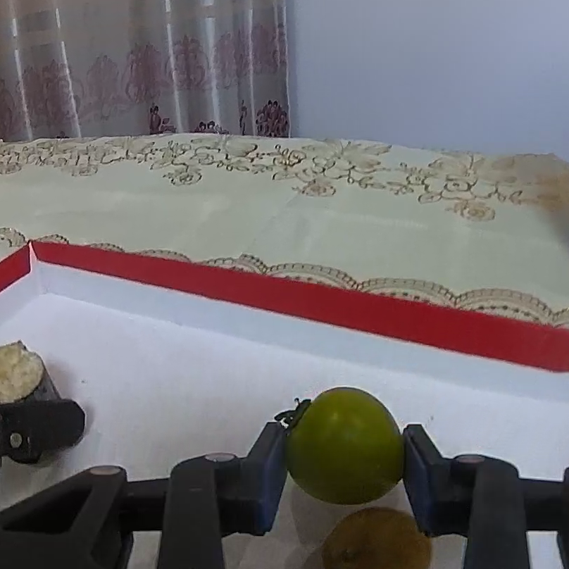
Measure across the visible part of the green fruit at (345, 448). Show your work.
True size ≈ 3.1 cm
Opposite edges: (345, 387), (345, 505)
Apparent size = 505 - 387 = 118 px
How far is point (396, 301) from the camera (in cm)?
21.1
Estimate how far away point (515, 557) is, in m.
0.06
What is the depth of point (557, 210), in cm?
36.9
